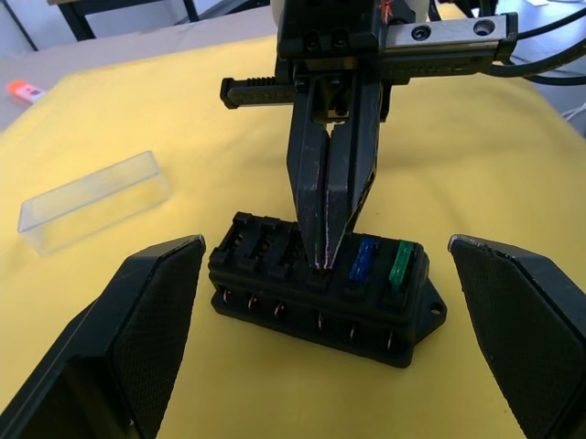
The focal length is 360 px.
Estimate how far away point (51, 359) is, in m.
0.057
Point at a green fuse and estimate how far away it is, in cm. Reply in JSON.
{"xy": [406, 247], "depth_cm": 13.6}
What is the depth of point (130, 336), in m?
0.061
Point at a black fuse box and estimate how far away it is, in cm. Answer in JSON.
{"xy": [373, 306], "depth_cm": 13.0}
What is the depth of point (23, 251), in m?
0.229
